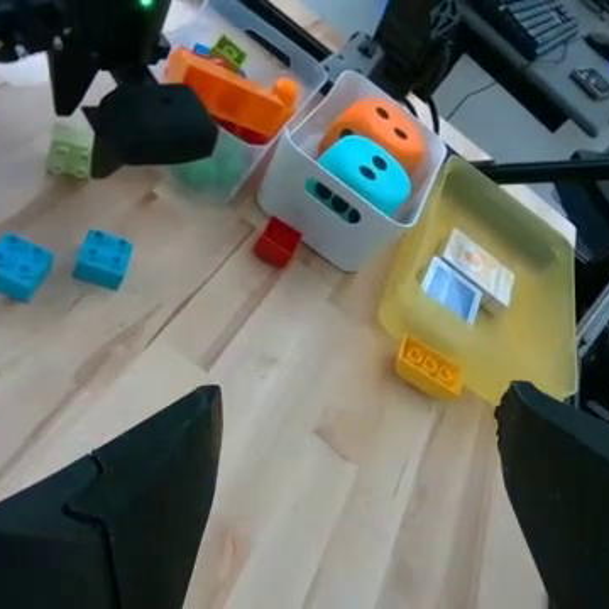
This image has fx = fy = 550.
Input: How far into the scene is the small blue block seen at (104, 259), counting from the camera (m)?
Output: 0.375 meters
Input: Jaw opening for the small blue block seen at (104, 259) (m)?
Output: 0.032 meters
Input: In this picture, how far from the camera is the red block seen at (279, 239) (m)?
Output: 0.472 meters
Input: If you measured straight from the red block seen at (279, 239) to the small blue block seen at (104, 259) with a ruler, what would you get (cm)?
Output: 15.3 centimeters
